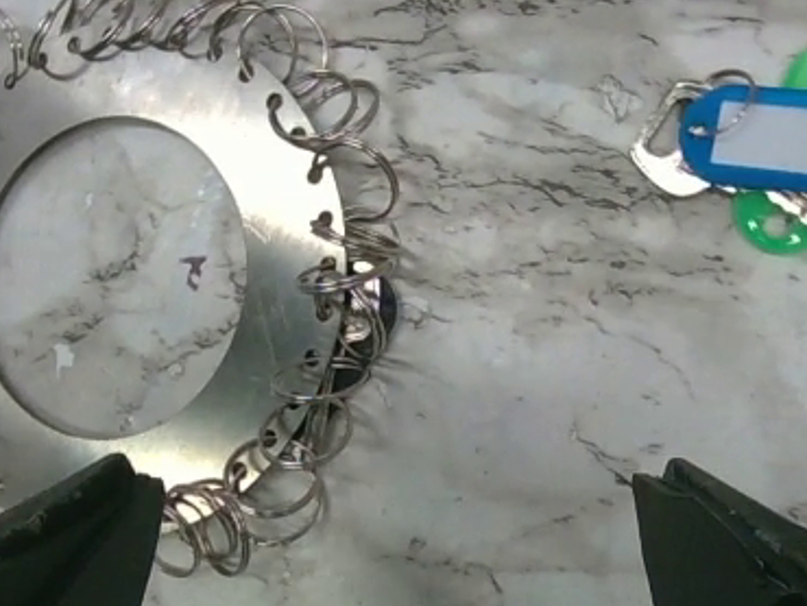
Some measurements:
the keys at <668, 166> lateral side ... Right
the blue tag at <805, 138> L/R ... Right
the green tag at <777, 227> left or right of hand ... Right
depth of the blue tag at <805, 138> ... 180 mm
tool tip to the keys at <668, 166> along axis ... 78 mm
